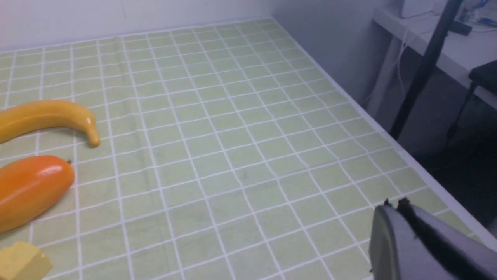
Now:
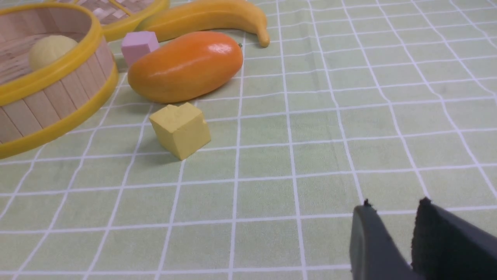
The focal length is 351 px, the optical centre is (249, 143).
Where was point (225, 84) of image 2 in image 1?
[60, 198]
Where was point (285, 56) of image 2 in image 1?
[117, 156]
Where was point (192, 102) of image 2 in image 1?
[27, 226]
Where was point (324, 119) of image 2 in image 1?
[155, 220]
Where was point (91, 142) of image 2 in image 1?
out of view
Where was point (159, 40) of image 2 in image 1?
out of view
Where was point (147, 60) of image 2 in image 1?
out of view
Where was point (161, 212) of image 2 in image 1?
out of view
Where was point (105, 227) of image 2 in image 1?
out of view
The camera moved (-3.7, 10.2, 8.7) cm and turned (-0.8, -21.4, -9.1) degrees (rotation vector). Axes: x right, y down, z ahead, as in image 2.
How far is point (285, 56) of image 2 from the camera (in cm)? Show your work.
Match in image 1: (117, 156)
Lens distortion: small
Corrected for the turn = (117, 156) rotated by (0.8, 21.4, 9.1) degrees = (253, 141)
Shift in y = 141 - 56 = 85 px
Pixels from centre = 141 - 143 = -2 px
Depth = (focal length * move down - pixels from centre * move ahead) / shift = (351 * 10.2 - (-2) * 8.7) / 85 = (3580.2 - (-17.4)) / 85 = 3597.6 / 85 = 42.3 cm
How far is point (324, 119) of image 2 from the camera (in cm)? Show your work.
Match in image 1: (155, 220)
Lens distortion: small
Corrected for the turn = (155, 220) rotated by (0.8, 21.4, 9.1) degrees = (278, 207)
Shift in y = 207 - 119 = 88 px
Pixels from centre = 207 - 143 = 64 px
Depth = (focal length * move down - pixels from centre * move ahead) / shift = (351 * 10.2 - 64 * 8.7) / 88 = (3580.2 - 556.8) / 88 = 3023.4 / 88 = 34.4 cm
